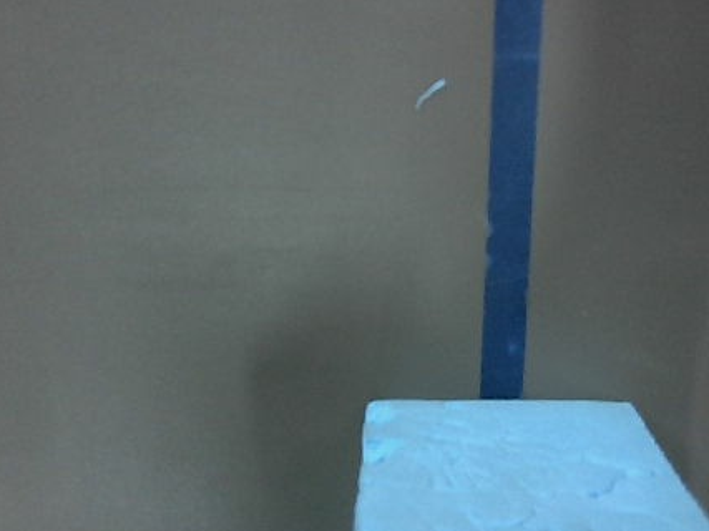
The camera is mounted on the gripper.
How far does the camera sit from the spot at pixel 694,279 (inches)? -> 6.6 inches.
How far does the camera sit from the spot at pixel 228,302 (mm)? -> 177 millimeters.
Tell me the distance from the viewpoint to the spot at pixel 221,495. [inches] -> 7.3 inches.
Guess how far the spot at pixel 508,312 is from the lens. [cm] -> 17.2 centimeters.
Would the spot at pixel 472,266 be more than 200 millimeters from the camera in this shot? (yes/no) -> No.
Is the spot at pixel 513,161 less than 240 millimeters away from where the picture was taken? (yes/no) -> Yes.
